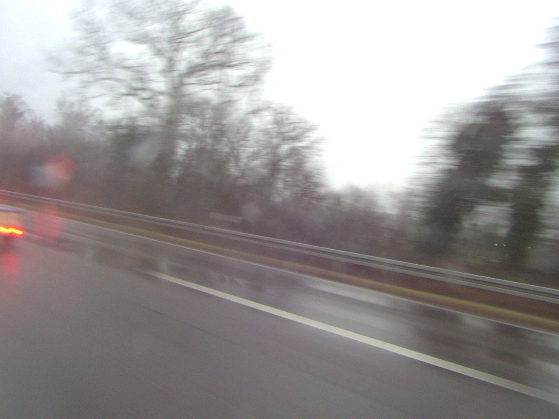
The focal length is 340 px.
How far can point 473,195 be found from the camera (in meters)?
26.4

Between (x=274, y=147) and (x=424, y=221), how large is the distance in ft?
90.6

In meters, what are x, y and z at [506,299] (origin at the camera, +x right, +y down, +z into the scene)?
(8.06, 3.08, 11.81)

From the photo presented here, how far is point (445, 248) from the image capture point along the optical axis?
26808mm

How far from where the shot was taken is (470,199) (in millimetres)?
26135

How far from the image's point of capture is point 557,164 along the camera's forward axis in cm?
1907

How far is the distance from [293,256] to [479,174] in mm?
17152

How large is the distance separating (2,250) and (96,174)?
2830 centimetres

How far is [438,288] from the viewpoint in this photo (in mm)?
12855

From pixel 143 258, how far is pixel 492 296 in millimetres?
11852

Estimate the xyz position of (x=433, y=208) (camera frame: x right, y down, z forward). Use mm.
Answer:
(12328, -99, 26949)

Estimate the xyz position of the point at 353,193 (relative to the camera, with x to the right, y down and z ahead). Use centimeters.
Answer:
(1210, -242, 5553)

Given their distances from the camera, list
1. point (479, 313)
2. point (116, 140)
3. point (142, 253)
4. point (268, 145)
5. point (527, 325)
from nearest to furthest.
point (527, 325)
point (479, 313)
point (142, 253)
point (116, 140)
point (268, 145)

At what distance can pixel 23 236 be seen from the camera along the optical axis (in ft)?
24.1

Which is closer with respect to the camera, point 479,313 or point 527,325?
point 527,325

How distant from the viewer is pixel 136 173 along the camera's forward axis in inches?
1267

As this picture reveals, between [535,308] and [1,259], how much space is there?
590 inches

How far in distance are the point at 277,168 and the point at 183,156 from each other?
721 inches

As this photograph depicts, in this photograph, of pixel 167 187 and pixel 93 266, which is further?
pixel 167 187

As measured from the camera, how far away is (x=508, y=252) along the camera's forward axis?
1773 centimetres

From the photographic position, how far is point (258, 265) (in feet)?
34.8

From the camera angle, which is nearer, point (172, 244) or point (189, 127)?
point (172, 244)

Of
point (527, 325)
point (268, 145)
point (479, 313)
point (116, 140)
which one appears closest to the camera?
point (527, 325)
